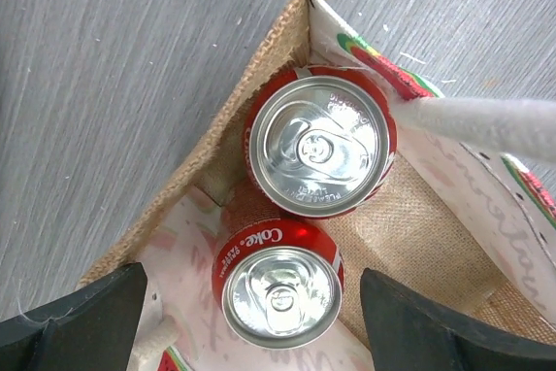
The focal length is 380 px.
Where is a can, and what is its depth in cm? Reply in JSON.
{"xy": [320, 135], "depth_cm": 14.4}
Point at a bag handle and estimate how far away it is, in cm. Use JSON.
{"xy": [527, 128], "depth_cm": 6.2}
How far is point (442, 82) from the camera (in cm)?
23.3
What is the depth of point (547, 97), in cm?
22.7
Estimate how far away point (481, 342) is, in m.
0.076
